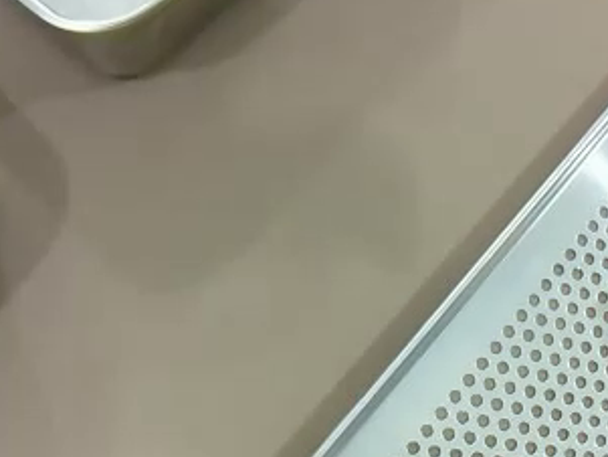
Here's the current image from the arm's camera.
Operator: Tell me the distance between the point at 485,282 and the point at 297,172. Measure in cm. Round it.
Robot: approx. 8 centimetres
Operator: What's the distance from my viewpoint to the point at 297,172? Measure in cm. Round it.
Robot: approx. 28 centimetres
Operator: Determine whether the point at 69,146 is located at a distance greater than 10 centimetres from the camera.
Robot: yes
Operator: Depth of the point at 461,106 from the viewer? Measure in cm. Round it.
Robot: approx. 29 centimetres
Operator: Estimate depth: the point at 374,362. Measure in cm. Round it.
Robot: approx. 26 centimetres
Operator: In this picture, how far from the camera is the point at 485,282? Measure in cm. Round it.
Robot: approx. 27 centimetres
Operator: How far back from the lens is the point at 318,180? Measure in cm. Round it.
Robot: approx. 28 centimetres
